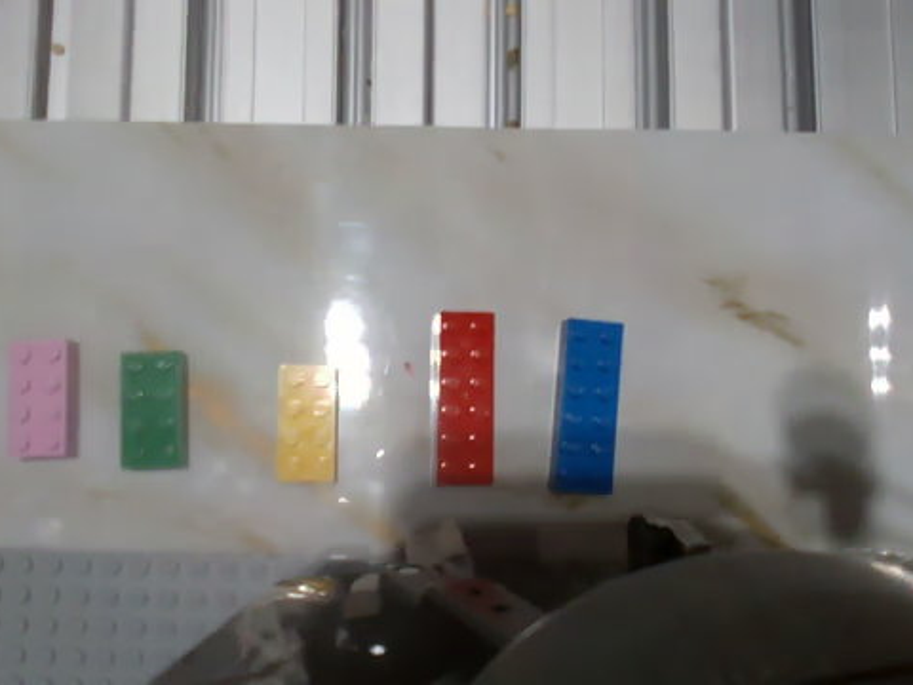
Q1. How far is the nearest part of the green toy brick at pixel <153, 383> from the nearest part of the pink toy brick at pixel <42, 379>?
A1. 1.3 cm

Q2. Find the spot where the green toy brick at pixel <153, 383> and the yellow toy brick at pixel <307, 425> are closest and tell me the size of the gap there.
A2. 2.4 cm

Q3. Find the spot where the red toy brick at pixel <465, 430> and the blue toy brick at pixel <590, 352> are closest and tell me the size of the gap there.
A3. 1.6 cm

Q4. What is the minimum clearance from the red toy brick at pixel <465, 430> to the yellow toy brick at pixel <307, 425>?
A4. 2.8 cm

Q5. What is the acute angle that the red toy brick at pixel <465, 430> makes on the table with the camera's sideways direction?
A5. 90°

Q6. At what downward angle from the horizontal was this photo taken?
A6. 80°

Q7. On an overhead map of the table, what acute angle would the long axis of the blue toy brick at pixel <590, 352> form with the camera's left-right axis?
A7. 85°

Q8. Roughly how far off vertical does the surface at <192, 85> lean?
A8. 90°

